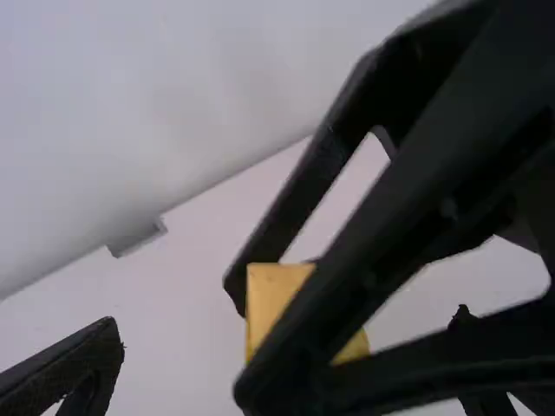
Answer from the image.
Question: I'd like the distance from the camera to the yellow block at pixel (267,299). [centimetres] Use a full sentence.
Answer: The camera sees the yellow block at pixel (267,299) at a depth of 7.9 centimetres.

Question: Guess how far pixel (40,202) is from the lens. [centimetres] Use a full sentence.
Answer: The camera is separated from pixel (40,202) by 34.2 centimetres.

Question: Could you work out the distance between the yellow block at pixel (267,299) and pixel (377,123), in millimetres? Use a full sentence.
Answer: The vector from the yellow block at pixel (267,299) to pixel (377,123) has a length of 52 millimetres.

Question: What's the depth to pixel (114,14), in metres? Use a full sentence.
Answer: The distance from the camera to pixel (114,14) is 0.297 metres.

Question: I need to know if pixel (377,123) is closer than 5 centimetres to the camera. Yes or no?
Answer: No.

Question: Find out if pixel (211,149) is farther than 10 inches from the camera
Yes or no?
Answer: Yes.

